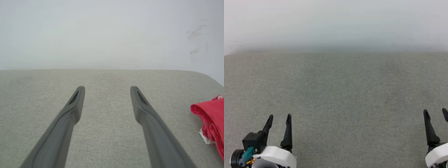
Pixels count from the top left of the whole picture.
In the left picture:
1. is the point at 186,123 nearer to camera compared to the point at 83,51
A. No B. Yes
B
2. camera to the point at 216,85 distance pls
A. 381 mm B. 550 mm
A
3. Quick one: depth of the point at 211,111?
A. 208 mm B. 638 mm C. 119 mm D. 364 mm
A
4. Which sits in front relative to the camera, the point at 18,100 or the point at 154,160?
A. the point at 18,100 B. the point at 154,160
B
5. How far from the camera would you say the point at 183,47 is?
A. 337 mm B. 578 mm
B
